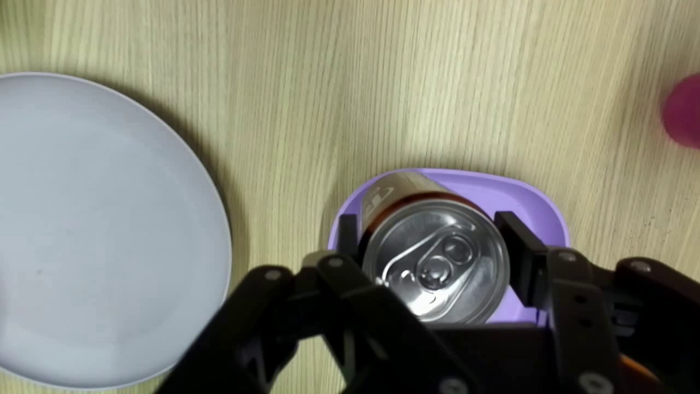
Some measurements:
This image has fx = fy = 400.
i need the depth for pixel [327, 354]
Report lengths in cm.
~36.0 cm
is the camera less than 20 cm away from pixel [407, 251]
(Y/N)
Y
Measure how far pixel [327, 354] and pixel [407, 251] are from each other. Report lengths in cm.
~24.7 cm
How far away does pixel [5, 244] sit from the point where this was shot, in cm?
~33.0 cm
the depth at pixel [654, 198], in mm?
~326 mm
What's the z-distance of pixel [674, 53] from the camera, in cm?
~30.3 cm
